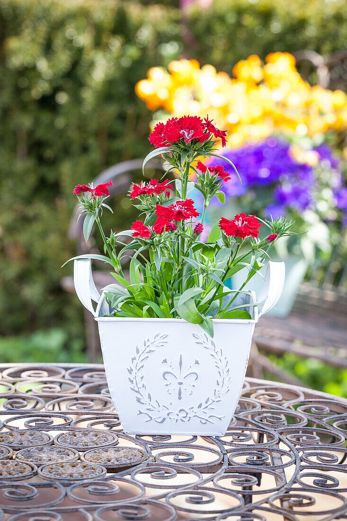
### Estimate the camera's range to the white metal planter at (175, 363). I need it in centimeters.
78.3 centimeters

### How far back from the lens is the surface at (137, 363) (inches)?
30.9 inches

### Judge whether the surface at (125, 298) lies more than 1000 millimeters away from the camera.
no

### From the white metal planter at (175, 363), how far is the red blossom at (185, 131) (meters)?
0.227 meters

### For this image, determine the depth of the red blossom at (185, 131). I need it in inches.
29.8 inches

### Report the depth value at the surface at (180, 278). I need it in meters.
0.804 meters

